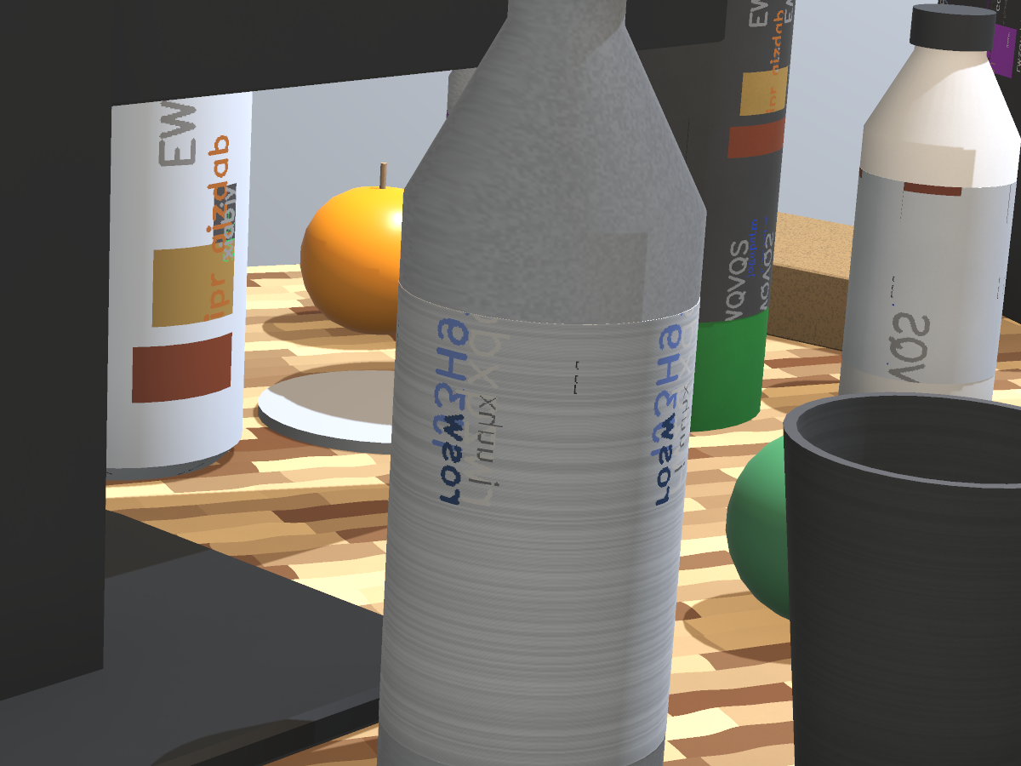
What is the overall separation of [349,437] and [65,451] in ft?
0.835

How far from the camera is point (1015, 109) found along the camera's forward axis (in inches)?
42.62

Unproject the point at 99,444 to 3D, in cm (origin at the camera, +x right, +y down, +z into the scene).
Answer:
(-10.0, 1.5, 61.5)

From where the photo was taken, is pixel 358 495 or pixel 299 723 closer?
pixel 299 723

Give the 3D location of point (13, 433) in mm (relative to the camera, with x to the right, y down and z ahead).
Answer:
(-116, 12, 594)

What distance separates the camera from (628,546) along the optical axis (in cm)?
56.4

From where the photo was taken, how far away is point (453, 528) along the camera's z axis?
1.842ft

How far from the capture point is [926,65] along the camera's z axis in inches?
35.85

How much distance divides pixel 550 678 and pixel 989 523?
103 millimetres

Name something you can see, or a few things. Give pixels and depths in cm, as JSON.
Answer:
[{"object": "bottle", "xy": [932, 218], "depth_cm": 90.8}]

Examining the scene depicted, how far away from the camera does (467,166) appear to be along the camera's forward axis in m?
0.548

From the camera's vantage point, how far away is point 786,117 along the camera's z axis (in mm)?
3743

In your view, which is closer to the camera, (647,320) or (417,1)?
(647,320)

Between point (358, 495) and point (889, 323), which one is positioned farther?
point (889, 323)

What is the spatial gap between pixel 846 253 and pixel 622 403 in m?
0.524

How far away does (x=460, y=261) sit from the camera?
54.7 cm

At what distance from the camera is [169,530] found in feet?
2.512

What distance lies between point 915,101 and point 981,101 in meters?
0.024
